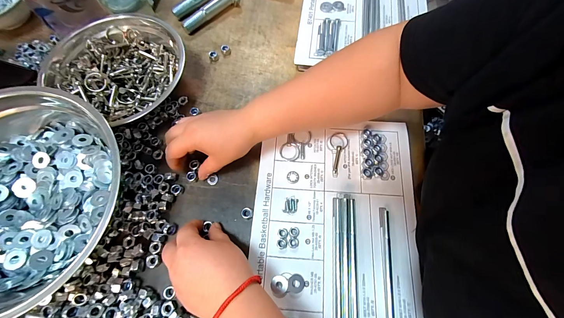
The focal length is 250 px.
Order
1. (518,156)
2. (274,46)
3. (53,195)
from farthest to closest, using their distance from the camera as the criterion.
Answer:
(274,46) → (53,195) → (518,156)

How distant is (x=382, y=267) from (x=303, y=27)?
41.5 cm

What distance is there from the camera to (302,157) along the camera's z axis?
0.387 m

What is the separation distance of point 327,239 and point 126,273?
262 mm

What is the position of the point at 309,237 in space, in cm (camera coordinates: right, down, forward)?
(3.8, 10.7, 34.6)

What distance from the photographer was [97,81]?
384mm

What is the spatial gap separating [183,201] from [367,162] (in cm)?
27.7

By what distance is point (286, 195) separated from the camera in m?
0.367

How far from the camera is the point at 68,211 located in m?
0.313

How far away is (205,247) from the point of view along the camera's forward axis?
274 mm

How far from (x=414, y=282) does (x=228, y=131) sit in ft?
0.995

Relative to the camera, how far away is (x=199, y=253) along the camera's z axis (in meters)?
0.265

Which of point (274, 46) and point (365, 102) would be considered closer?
point (365, 102)

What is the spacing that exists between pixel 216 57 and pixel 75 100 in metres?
0.237

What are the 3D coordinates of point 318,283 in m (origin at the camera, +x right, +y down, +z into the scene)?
(0.047, 0.159, 0.326)

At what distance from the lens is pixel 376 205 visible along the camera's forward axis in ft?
1.185

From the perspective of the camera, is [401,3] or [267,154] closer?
[267,154]

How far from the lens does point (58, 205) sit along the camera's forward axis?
31.5 centimetres

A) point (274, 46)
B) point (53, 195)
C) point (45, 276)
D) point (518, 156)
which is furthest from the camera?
point (274, 46)

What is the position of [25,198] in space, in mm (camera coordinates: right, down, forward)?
(-328, 50, 325)

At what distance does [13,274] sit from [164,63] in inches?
13.16

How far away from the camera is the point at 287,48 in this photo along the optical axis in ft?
1.550
